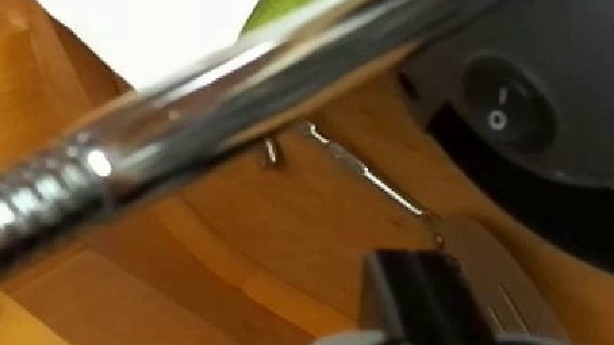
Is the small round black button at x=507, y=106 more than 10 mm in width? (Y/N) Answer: Y
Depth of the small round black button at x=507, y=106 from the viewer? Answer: Measured from the camera, the small round black button at x=507, y=106 is 196 mm away.
